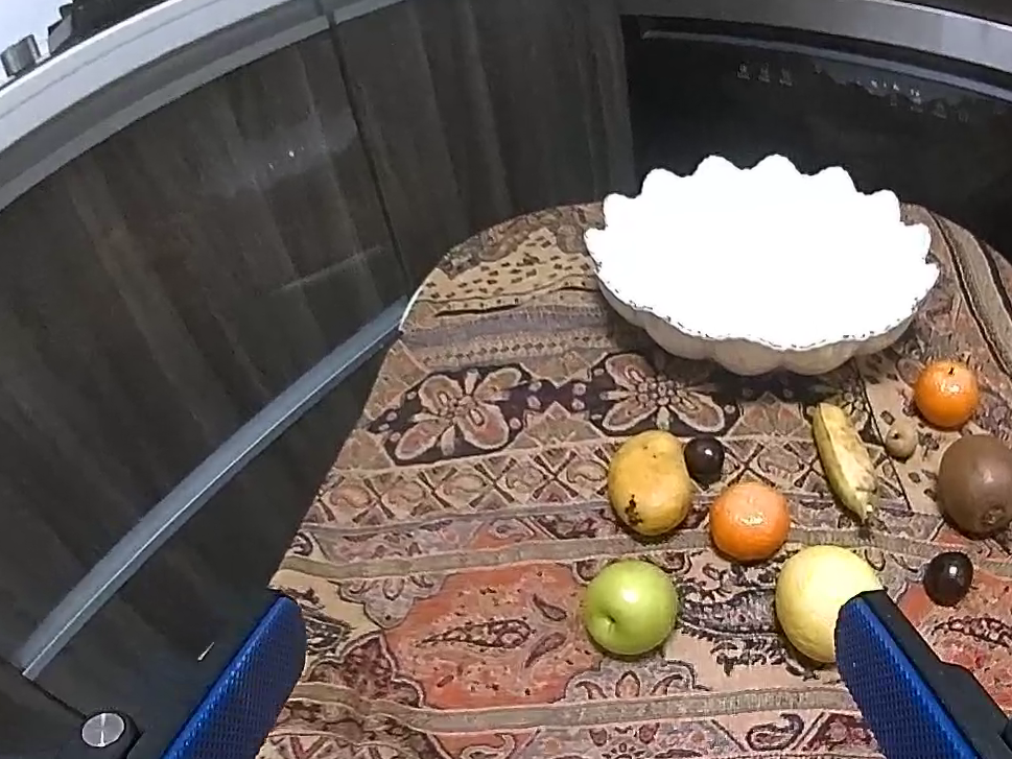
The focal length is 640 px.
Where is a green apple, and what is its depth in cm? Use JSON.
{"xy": [631, 607], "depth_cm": 30.1}
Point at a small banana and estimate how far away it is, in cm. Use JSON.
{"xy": [845, 457], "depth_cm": 36.7}
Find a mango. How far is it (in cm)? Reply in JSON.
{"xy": [649, 481], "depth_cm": 36.4}
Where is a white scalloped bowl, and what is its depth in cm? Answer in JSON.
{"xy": [761, 262], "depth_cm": 55.4}
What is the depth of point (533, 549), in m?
0.38
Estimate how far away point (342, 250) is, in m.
0.60
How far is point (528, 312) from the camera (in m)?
0.54
